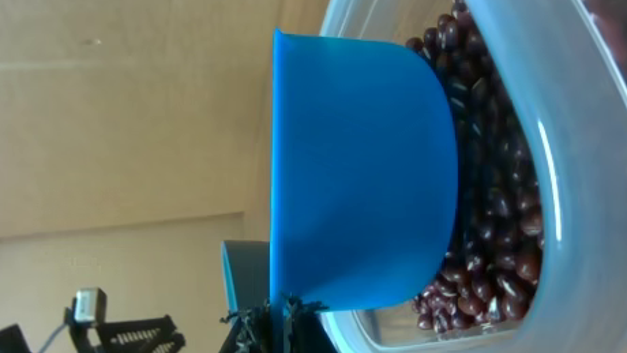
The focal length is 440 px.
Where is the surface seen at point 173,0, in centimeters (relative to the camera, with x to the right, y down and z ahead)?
(-15.7, -19.7, 48.3)

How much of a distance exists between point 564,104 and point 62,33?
0.563 metres

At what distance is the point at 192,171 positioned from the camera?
0.915m

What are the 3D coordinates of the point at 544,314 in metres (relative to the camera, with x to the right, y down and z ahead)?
(0.037, 0.022, 0.074)

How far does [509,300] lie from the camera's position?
0.394ft

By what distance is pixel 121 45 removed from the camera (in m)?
0.533

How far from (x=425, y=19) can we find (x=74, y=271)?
1221 millimetres

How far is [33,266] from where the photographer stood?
110.7 centimetres

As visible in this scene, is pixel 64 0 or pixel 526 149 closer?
pixel 526 149

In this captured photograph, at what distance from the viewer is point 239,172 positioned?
0.963m

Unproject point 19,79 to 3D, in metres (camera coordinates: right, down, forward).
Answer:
(-0.384, -0.126, 0.553)

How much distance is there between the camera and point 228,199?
3.627 feet

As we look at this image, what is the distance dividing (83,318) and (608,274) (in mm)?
559

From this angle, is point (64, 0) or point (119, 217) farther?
point (119, 217)

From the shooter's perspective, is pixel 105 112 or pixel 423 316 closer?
pixel 423 316

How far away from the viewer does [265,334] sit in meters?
0.078

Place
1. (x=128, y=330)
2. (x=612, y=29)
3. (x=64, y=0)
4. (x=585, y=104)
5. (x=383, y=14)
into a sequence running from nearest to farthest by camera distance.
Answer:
(x=585, y=104), (x=612, y=29), (x=383, y=14), (x=64, y=0), (x=128, y=330)

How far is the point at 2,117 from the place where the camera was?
0.624m

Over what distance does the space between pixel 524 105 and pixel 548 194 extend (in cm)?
1.4

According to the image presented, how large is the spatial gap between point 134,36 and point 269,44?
0.171m

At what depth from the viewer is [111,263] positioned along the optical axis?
115.4 centimetres

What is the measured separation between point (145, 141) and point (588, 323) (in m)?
0.775

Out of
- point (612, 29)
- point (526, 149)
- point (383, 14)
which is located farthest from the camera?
point (383, 14)
